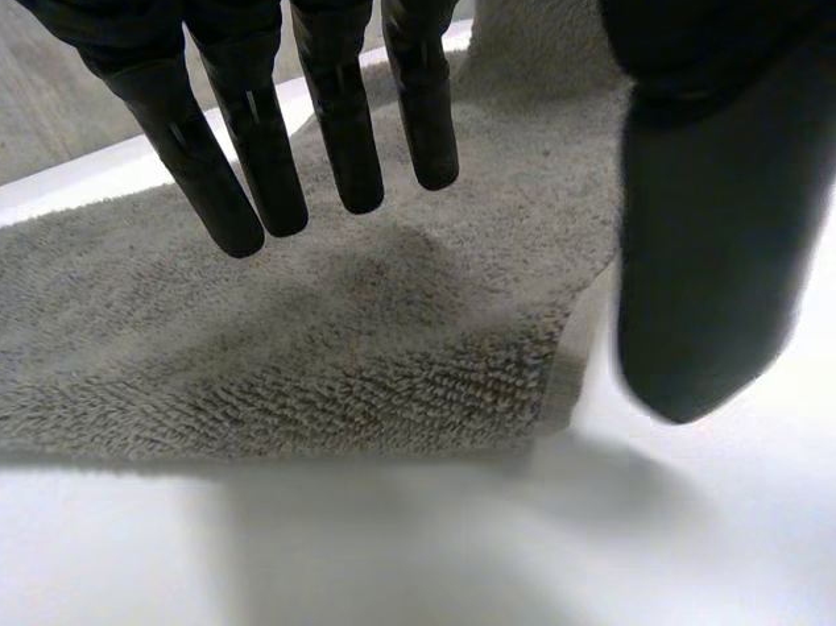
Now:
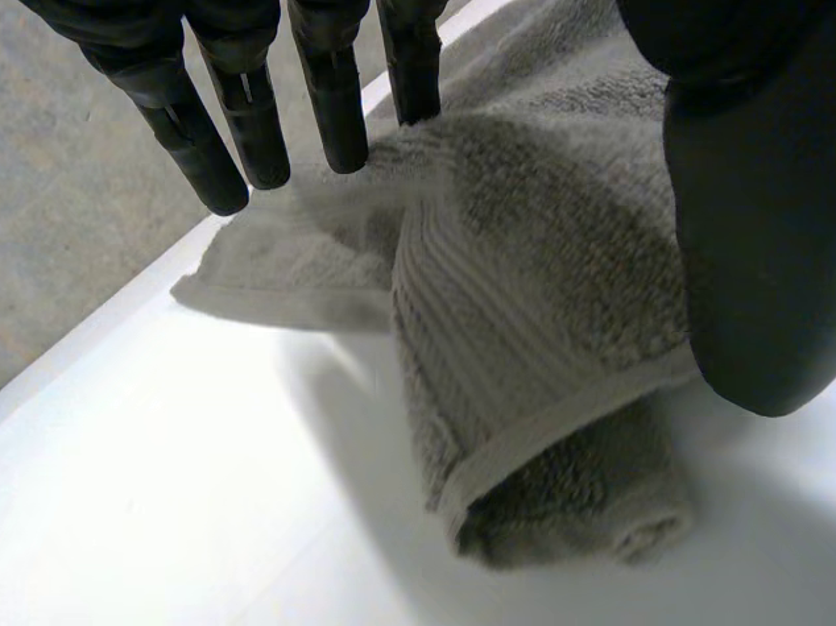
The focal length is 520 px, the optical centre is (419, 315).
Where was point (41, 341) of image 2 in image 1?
out of view
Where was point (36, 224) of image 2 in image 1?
out of view
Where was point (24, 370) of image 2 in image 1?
out of view
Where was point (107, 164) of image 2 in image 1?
out of view
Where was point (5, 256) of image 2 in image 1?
out of view
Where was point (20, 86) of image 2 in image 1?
out of view
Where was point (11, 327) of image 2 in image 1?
out of view
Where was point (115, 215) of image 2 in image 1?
out of view
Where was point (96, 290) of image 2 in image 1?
out of view
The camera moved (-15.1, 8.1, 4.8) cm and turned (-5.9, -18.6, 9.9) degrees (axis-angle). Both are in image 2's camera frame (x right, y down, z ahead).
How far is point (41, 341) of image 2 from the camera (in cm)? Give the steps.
Match in image 1: out of view, so can't triangulate
Estimated depth ≈ 56.5 cm
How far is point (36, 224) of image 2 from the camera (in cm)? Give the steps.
Match in image 1: out of view, so can't triangulate
Estimated depth ≈ 53.3 cm
